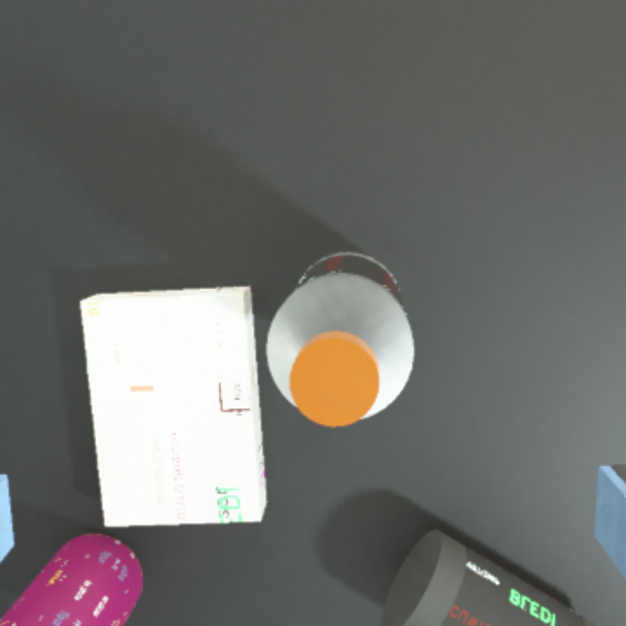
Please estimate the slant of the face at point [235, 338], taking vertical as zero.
89 deg
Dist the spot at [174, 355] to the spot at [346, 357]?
172 millimeters
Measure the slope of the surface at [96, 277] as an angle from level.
0 deg
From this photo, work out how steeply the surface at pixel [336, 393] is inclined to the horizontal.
0 deg
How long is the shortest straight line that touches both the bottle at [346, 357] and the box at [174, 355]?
23 millimeters
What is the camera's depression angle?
80 deg
